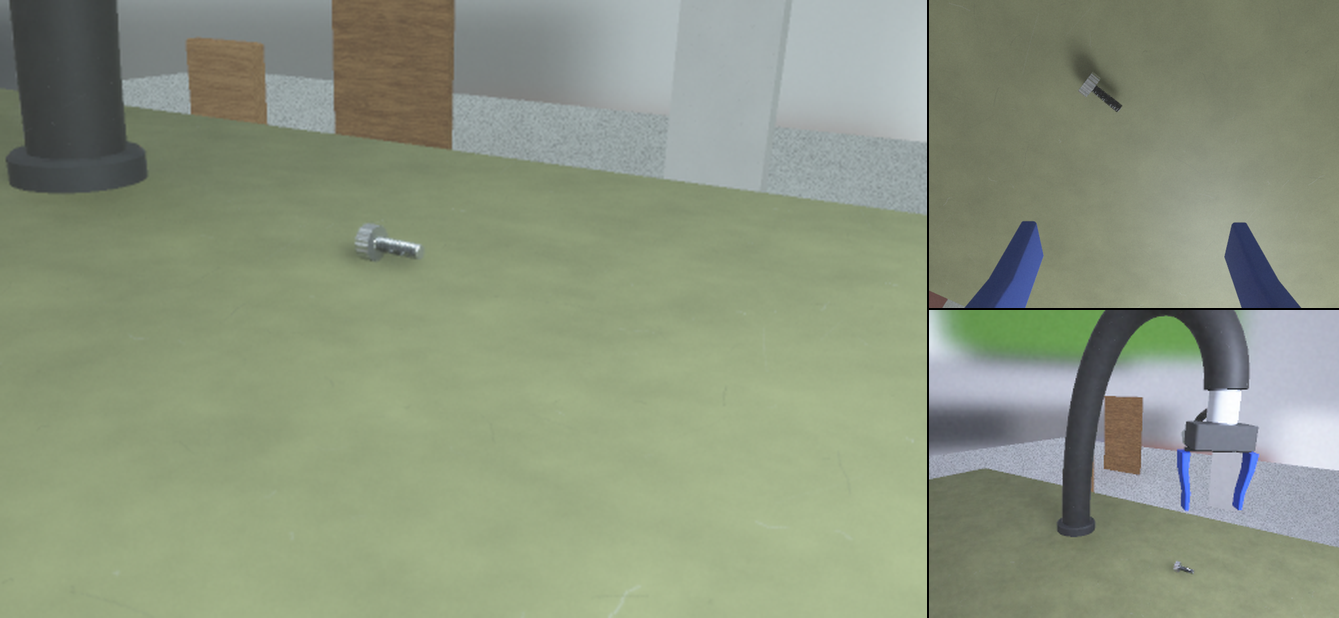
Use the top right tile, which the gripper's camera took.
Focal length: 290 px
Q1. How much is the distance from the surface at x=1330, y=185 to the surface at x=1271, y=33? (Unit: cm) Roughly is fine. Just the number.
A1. 16

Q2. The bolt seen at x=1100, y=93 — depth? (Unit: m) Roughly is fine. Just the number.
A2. 0.23

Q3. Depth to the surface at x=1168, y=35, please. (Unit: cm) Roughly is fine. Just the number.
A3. 22

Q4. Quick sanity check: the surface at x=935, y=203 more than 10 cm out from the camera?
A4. Yes.

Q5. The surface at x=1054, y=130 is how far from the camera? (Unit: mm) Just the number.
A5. 256

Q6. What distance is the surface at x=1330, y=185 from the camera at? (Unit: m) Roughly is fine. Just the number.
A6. 0.28

